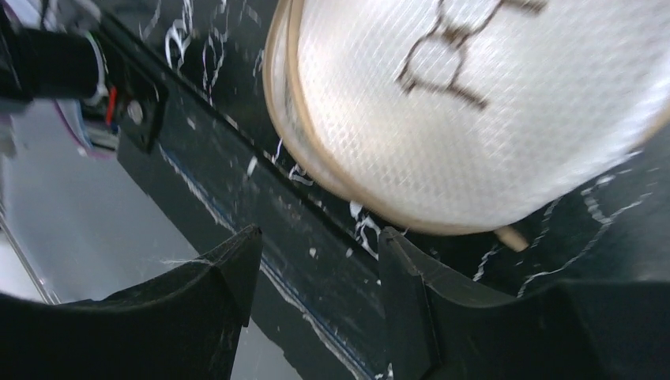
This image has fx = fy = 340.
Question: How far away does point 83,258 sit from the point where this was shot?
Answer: 0.477 m

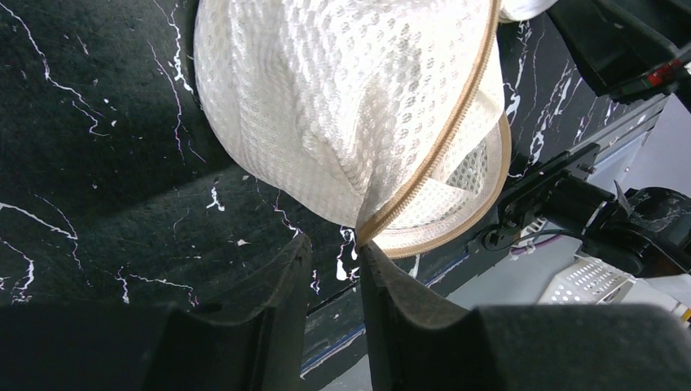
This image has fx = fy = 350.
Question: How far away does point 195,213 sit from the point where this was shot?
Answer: 0.183 m

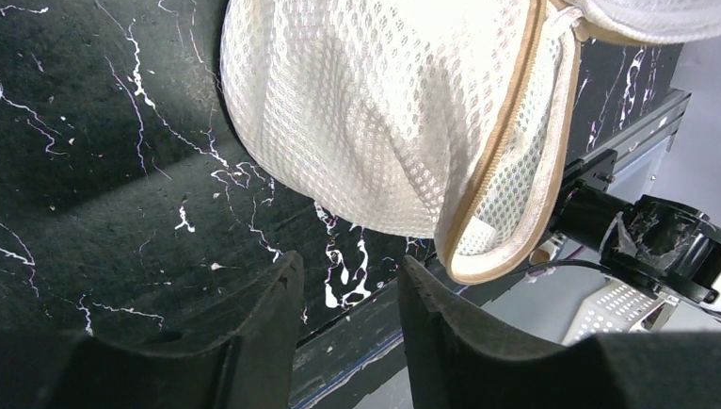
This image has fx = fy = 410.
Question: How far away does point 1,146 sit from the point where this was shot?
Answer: 0.145 m

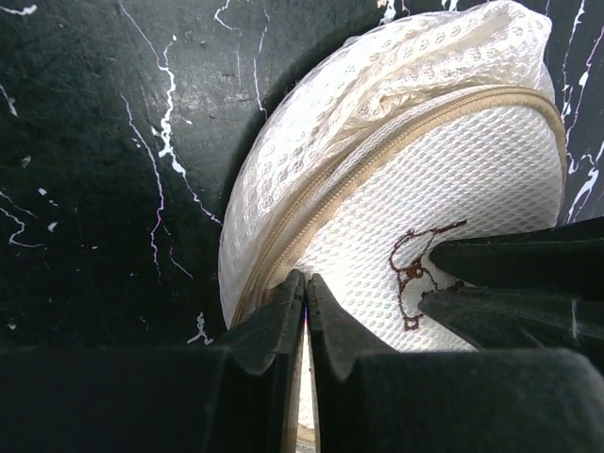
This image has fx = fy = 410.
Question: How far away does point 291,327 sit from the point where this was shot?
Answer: 0.101 m

